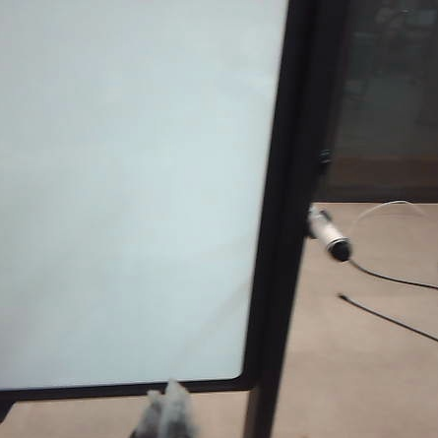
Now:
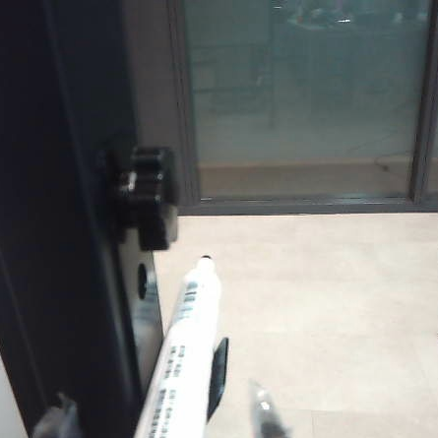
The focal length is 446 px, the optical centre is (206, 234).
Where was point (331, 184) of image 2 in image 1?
hidden
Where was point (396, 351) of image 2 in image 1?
[306, 307]
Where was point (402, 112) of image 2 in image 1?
hidden
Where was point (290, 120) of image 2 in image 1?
hidden
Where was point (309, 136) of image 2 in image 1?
hidden
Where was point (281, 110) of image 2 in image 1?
hidden
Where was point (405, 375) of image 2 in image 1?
[313, 324]
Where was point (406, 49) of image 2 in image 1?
hidden
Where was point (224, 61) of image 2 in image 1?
hidden
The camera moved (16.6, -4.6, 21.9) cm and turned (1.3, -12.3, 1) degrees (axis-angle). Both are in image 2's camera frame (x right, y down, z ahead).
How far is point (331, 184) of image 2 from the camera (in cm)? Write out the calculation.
Match in image 1: hidden, so can't triangulate
Depth ≈ 217.9 cm
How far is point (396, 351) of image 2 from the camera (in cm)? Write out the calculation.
Match in image 1: (306, 307)
Lens distortion: small
Corrected for the turn = (306, 307) rotated by (-1.3, 12.3, -1) degrees = (416, 321)
Disparity in y = 321 − 351 = -30 px
Pixels from centre = 321 − 234 = 87 px
Depth = (focal length × move down − pixels from centre × move ahead) ÷ disparity = (446 × (-4.6) − 87 × 21.9) ÷ (-30) = (-2051.6 − 1905.3) ÷ (-30) = -3956.9 ÷ (-30) = 131.9 cm
